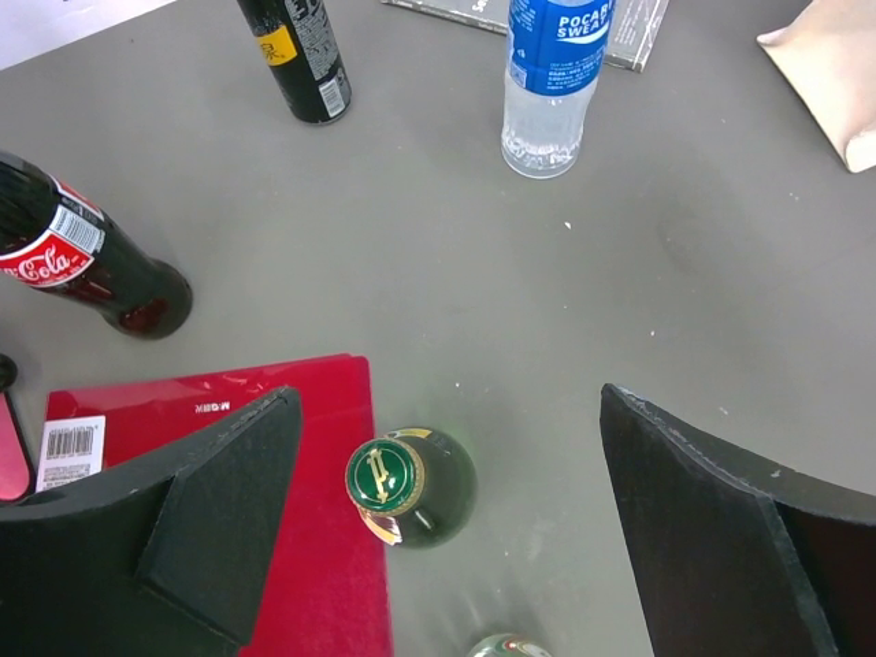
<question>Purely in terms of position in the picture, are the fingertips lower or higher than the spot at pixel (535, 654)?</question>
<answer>Higher</answer>
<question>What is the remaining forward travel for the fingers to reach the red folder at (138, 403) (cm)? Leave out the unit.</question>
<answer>12.6</answer>
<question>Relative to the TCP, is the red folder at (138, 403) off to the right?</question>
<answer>Nope</answer>
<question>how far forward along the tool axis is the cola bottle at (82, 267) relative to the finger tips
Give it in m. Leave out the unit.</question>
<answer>0.142</answer>
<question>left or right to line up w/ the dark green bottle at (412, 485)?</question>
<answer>left</answer>
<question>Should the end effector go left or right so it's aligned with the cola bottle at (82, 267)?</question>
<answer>left</answer>
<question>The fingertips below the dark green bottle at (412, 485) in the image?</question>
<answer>Nope</answer>
